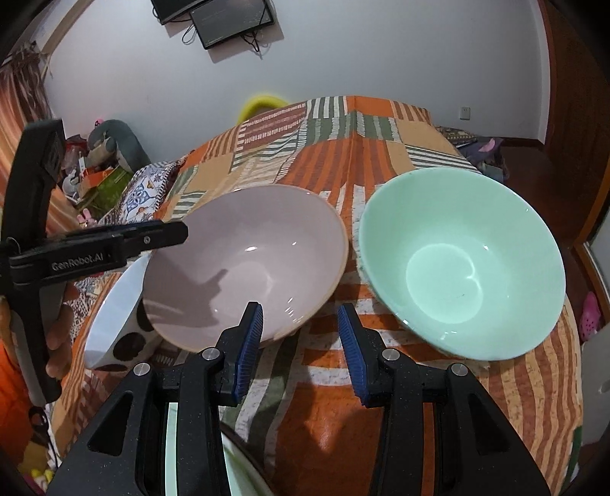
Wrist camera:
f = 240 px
How far away from the viewer does the pink bowl seen at (248, 263) sit? (Unit: metres) Number only. -> 0.209
Nearer to camera: the spot at pixel (259, 157), or the mint green bowl seen at (461, 263)? -> mint green bowl seen at (461, 263)
How much distance separates the camera from the spot at pixel (154, 148)? (Unit: metres) Number only. -> 1.310
Compute the depth of the spot at pixel (377, 257) in camera coordinates. (Unit: metres) Number only. -> 0.136
How much distance separates the camera from the spot at pixel (244, 126)? (Unit: metres) Number only. -> 0.600
